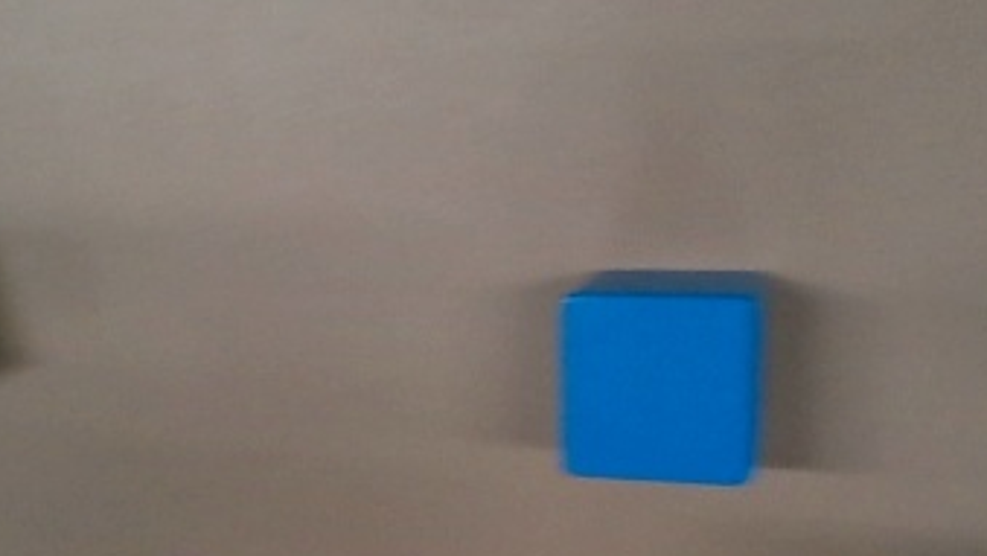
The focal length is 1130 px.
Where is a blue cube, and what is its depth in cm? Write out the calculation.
Location: (662, 347)
Endpoints: (563, 378), (761, 378)
Size in pixels = 761 − 563 = 198 px
Actual size ≈ 4.9 cm
Depth = focal length × actual size / size in pixels = 1130 × 4.9 / 198 = 28.0 cm
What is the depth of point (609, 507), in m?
0.351
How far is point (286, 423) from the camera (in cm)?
38.3
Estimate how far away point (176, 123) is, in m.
0.372
